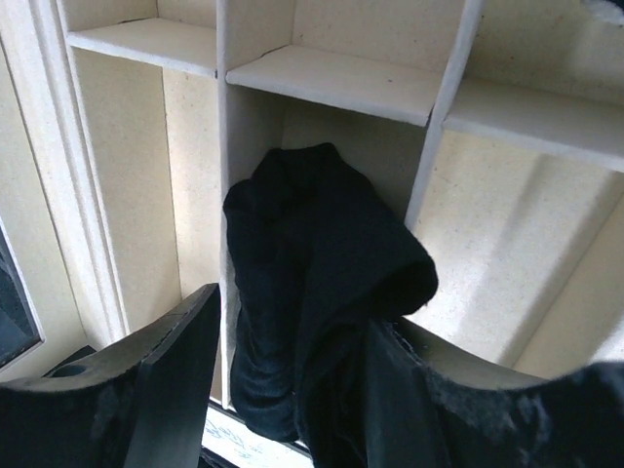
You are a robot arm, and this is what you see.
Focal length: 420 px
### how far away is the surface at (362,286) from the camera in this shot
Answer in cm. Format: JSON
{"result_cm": 10.9}

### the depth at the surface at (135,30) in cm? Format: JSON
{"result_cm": 13.7}

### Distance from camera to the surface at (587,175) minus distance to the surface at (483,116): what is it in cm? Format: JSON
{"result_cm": 3.5}

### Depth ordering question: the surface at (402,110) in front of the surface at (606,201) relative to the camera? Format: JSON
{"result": true}

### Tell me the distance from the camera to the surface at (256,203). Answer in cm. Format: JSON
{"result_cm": 13.3}

